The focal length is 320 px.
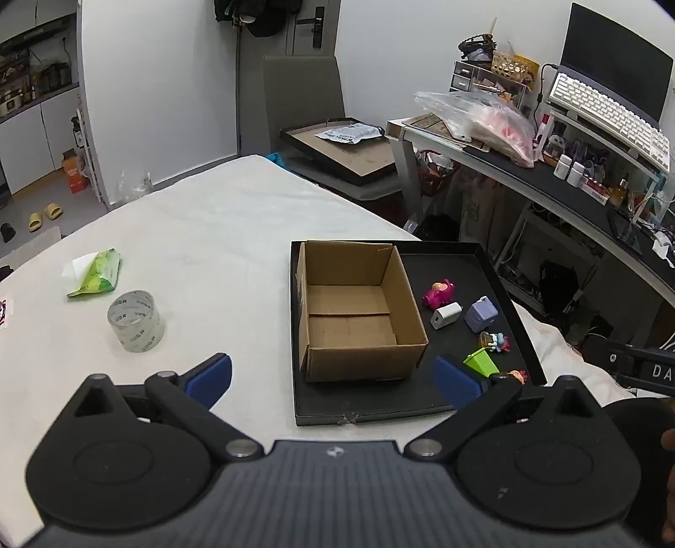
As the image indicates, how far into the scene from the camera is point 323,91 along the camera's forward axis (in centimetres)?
105.6

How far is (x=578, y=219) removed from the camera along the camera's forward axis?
43.1 cm

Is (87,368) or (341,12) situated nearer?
(87,368)

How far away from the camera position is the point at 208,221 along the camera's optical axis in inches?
25.74

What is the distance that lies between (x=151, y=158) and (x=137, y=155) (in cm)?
8.8

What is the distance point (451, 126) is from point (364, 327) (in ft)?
1.553

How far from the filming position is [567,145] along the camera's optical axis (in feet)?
2.002

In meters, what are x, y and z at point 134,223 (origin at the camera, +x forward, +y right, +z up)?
(0.634, -0.479, 0.139)

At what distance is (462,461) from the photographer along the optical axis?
0.171ft

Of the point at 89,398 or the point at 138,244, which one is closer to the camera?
the point at 89,398

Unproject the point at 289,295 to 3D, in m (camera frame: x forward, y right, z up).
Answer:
(0.521, -0.075, -0.024)

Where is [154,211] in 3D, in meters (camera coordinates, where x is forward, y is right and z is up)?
(0.670, -0.444, 0.170)

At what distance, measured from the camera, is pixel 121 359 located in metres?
0.387

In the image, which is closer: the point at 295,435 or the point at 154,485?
the point at 154,485

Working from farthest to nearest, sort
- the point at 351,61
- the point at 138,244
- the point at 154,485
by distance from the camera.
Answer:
the point at 351,61
the point at 138,244
the point at 154,485

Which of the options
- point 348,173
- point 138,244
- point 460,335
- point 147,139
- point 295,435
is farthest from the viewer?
point 147,139

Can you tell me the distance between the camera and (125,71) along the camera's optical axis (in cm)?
100.8

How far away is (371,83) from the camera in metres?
1.033

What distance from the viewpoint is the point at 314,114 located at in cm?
106.0

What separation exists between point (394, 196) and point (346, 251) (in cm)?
50.4

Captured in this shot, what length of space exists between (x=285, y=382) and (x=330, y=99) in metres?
1.100

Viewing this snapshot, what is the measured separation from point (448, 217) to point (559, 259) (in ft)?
1.450

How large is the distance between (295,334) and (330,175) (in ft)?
1.989
